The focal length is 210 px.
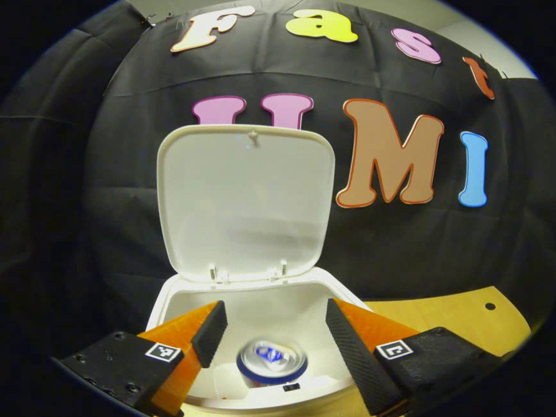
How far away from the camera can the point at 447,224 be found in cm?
45.5

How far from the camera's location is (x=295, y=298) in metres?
0.248

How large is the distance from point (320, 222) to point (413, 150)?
39.6 cm

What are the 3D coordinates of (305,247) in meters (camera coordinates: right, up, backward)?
(0.033, -0.054, -0.238)

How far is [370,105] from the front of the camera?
1.198 feet

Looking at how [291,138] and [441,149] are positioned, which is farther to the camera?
[441,149]

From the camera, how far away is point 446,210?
0.451 metres

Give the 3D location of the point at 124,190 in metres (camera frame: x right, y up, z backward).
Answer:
(-0.475, 0.064, -0.495)

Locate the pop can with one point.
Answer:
(272, 361)

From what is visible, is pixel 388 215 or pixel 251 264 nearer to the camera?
pixel 251 264

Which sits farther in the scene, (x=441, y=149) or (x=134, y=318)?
(x=134, y=318)

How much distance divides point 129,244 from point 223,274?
53.3 cm

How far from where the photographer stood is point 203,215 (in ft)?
0.626

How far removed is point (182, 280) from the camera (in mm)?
203

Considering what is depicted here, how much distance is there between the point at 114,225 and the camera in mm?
513

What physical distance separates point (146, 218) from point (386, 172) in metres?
0.676

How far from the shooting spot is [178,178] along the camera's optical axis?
0.563 feet

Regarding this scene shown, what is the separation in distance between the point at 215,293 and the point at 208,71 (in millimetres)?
599
